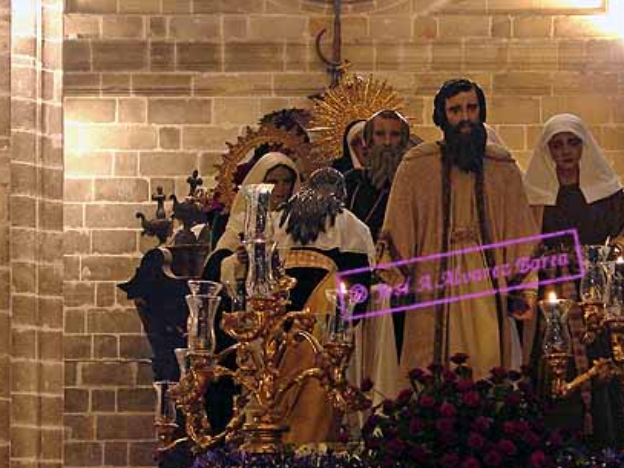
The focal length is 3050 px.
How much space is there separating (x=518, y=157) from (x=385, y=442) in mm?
11810

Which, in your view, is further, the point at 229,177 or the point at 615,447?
the point at 229,177

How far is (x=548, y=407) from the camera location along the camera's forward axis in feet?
53.8

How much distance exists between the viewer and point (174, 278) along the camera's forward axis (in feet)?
82.1

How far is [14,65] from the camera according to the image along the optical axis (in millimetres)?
24142

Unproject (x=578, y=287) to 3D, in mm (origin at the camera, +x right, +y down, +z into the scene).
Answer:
(1528, 307, 17458)

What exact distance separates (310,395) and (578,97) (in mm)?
10766

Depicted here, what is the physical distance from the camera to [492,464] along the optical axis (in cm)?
1605

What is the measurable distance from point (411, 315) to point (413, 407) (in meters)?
1.04

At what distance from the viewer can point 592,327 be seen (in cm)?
1627

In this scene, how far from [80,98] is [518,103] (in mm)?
4003

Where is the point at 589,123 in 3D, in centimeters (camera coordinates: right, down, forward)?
(253, -100, 2773)

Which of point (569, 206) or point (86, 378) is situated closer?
point (569, 206)

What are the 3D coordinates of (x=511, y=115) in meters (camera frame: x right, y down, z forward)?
(1.82, -1.08, 27.86)

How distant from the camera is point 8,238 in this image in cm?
1959

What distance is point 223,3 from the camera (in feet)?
92.6

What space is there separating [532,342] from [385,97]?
894 cm

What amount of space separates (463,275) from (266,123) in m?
9.39

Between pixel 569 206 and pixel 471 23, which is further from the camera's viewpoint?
pixel 471 23

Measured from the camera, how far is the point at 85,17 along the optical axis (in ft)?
91.7

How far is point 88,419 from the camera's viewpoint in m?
27.4
